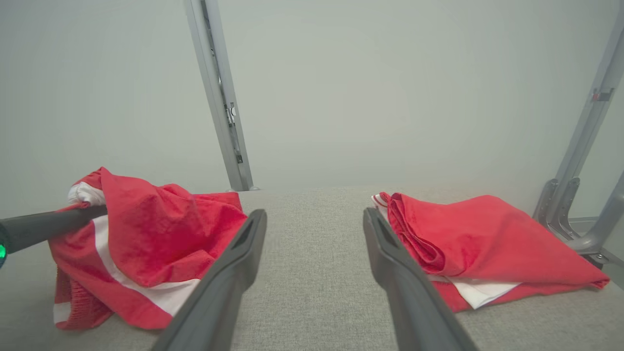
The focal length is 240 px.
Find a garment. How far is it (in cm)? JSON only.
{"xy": [135, 260], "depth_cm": 21.0}
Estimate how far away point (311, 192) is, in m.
0.443
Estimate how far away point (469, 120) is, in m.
0.642
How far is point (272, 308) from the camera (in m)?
0.221
